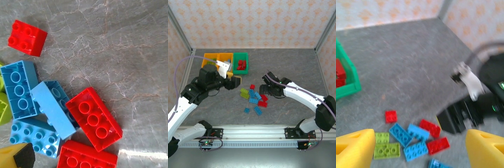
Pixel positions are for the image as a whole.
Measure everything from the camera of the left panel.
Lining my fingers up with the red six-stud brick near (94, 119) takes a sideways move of 1.1 cm left.
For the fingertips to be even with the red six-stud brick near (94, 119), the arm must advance 7.8 cm.
